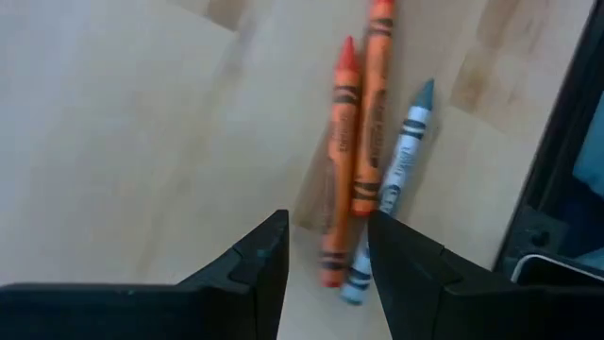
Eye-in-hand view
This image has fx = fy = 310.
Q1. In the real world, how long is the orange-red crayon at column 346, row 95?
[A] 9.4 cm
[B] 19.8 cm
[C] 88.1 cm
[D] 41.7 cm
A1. A

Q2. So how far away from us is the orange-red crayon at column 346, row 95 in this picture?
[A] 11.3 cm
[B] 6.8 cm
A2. A

